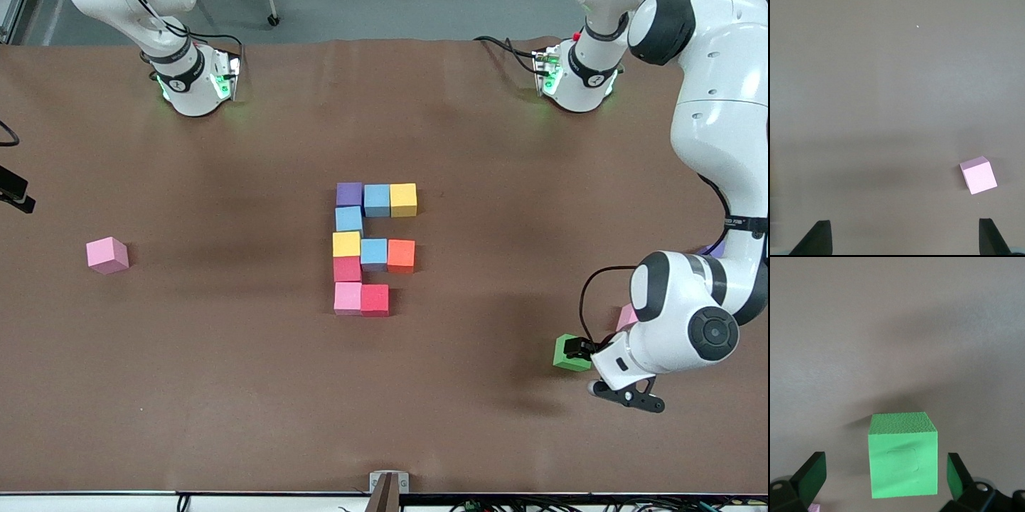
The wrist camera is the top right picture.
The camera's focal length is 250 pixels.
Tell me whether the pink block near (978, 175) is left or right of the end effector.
I'm going with right.

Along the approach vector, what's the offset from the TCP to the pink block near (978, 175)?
About 15.0 in along the axis.

